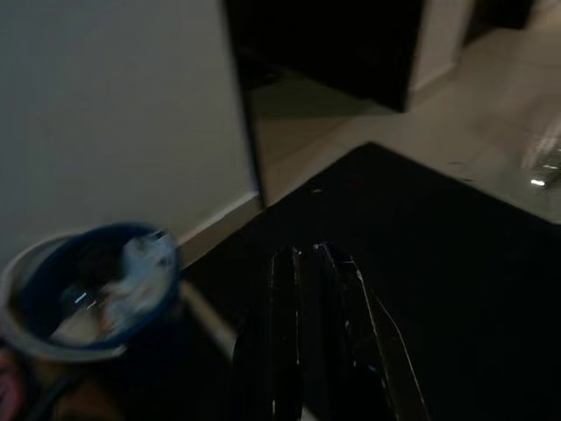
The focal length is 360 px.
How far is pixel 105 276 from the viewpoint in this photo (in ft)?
2.394

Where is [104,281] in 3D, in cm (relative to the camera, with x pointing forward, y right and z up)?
(73.1, -36.8, -14.7)

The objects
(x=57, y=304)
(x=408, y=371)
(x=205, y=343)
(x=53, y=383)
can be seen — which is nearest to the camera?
(x=408, y=371)

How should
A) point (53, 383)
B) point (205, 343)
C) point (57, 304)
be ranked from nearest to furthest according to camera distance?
point (53, 383)
point (57, 304)
point (205, 343)

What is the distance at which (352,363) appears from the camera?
0.067m

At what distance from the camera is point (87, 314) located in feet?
2.317

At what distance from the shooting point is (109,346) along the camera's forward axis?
2.011 ft

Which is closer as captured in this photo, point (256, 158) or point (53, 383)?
point (53, 383)

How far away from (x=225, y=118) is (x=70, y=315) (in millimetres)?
561

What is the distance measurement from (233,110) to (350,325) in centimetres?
90.4

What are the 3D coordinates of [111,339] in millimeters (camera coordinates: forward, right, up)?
(619, -300, -227)

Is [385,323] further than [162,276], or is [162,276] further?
[162,276]

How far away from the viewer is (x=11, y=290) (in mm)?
649

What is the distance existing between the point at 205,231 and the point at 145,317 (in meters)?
0.401

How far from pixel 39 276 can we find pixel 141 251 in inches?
7.51

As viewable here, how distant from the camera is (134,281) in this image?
721 mm

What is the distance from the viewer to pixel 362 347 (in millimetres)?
66

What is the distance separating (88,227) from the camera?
78.8 centimetres

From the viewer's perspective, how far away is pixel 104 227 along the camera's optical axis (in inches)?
30.42

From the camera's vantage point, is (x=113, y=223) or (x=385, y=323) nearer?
(x=385, y=323)

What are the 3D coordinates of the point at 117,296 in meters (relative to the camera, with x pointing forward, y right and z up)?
(0.713, -0.334, -0.173)

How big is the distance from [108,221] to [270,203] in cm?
51.3

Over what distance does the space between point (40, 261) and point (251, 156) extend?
0.569m
